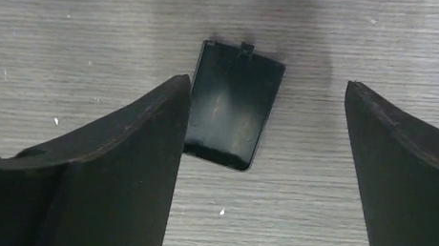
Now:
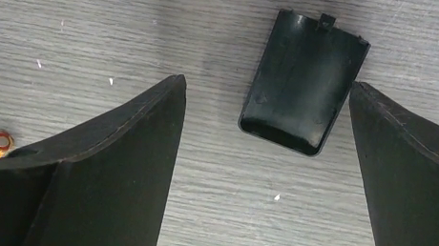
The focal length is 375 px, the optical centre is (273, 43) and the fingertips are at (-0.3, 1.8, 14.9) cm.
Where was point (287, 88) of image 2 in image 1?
[218, 111]
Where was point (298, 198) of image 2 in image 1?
[241, 211]
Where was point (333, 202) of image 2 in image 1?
[273, 210]
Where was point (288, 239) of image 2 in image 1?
out of view
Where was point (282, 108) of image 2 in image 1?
[215, 129]
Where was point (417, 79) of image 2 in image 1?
[330, 90]
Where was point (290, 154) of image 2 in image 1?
[227, 171]
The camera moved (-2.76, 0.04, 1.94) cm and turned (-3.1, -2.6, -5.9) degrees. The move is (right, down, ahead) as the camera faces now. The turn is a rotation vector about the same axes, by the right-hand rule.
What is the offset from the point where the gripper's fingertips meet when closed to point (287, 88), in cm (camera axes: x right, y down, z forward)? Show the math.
Same point in image 1: (218, 111)
Lens distortion: small
Without the rotation = (218, 111) rotated by (3.1, 2.6, 5.9) degrees = (230, 85)
Disparity in x = 230 − 287 = -57 px
Pixels from centre = 230 − 273 = -43 px
Depth = (focal length × move right − pixels from centre × move ahead) ÷ disparity = (375 × (-2.76) − (-43) × 1.94) ÷ (-57) = (-1035 − (-83.42)) ÷ (-57) = -951.58 ÷ (-57) = 16.7 cm
Right of the camera = (x − centre x) × depth ÷ focal length = (287 − 273) × 16.7 ÷ 375 = 0.6 cm
Down from the camera = (y − centre y) × depth ÷ focal length = (88 − 43) × 16.7 ÷ 375 = 2.0 cm
From the fingertips = (right, down, depth) − fingertips = (0.6, 2.0, 16.7) − (-0.3, 1.8, 14.9) = (0.9, 0.2, 1.8) cm
Is that point where the fingertips would close? maybe
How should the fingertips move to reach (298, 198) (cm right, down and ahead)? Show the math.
Same point in image 1: (241, 211)
Lens distortion: small
Without the rotation = (241, 211) rotated by (3.1, 2.6, 5.9) degrees = (243, 183)
Disparity in x = 243 − 298 = -55 px
Pixels from centre = 243 − 273 = -30 px
Depth = (focal length × move right − pixels from centre × move ahead) ÷ disparity = (375 × (-2.76) − (-30) × 1.94) ÷ (-55) = (-1035 − (-58.2)) ÷ (-55) = -976.8 ÷ (-55) = 17.8 cm
Right of the camera = (x − centre x) × depth ÷ focal length = (298 − 273) × 17.8 ÷ 375 = 1.2 cm
Down from the camera = (y − centre y) × depth ÷ focal length = (198 − 43) × 17.8 ÷ 375 = 7.4 cm
From the fingertips = (right, down, depth) − fingertips = (1.2, 7.4, 17.8) − (-0.3, 1.8, 14.9) = (1.5, 5.6, 2.9) cm
Is that point where the fingertips would close? no
